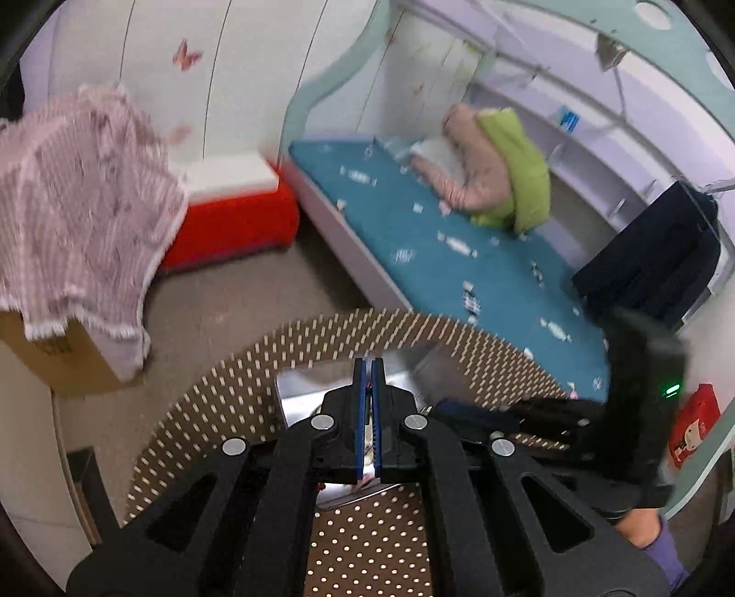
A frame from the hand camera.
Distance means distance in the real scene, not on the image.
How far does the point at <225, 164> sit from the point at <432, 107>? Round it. That's roughly 50in.
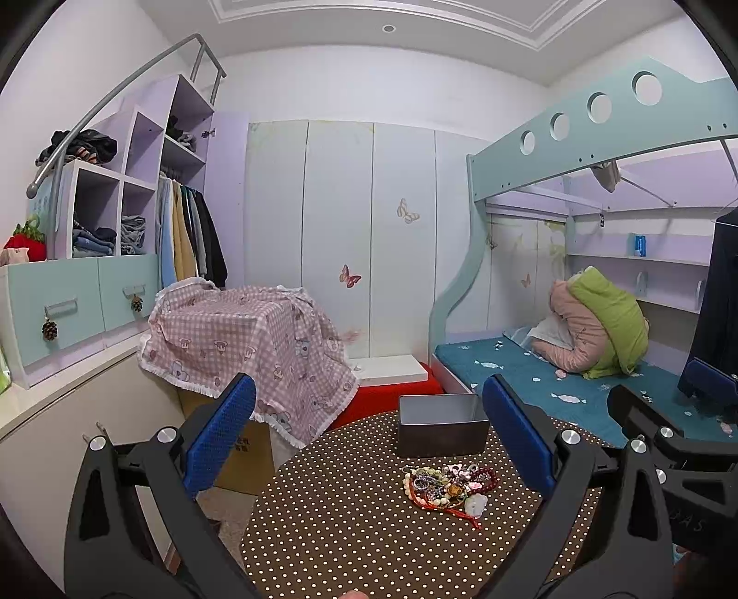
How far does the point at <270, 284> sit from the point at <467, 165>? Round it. That's roughly 57in.
